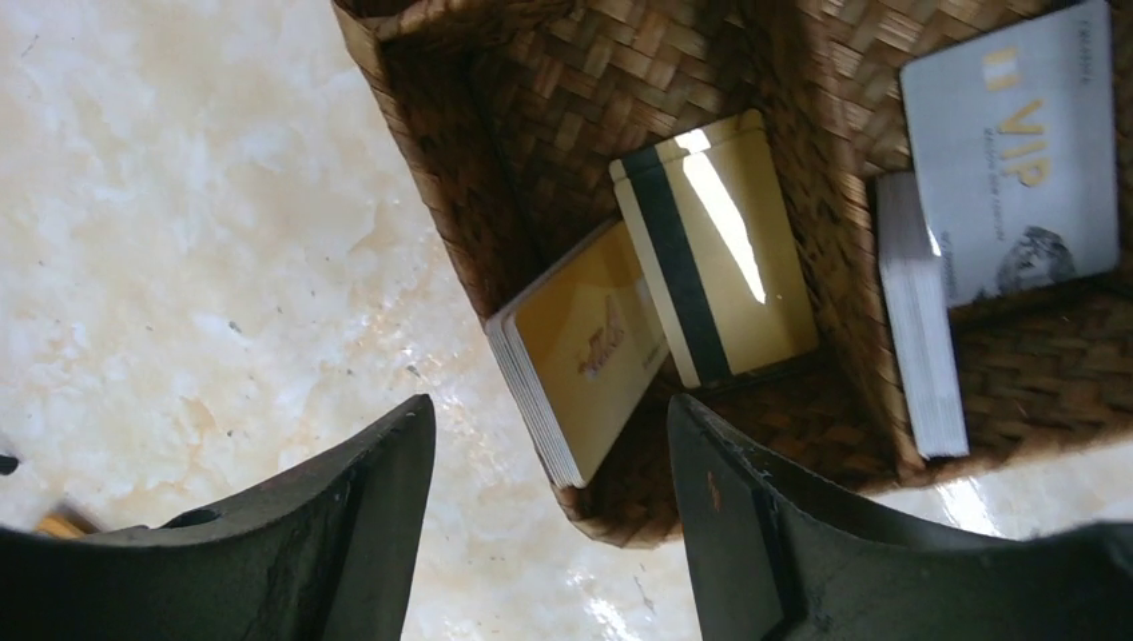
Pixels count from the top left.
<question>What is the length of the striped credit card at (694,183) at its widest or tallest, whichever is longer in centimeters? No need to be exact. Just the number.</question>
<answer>9</answer>
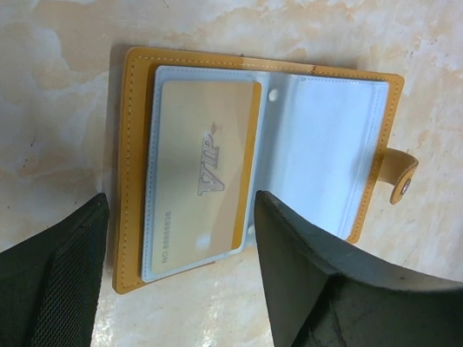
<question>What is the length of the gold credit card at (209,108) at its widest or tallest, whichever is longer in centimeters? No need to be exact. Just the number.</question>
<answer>9</answer>
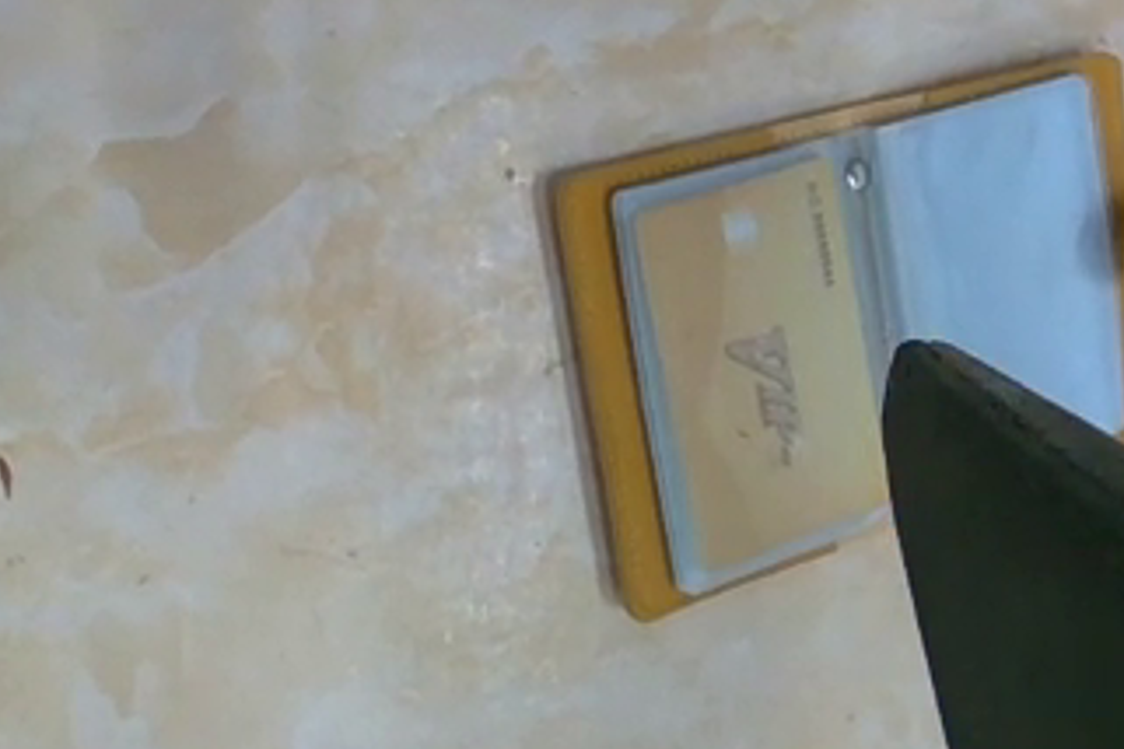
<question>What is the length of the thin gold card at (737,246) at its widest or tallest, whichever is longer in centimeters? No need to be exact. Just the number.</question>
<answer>9</answer>
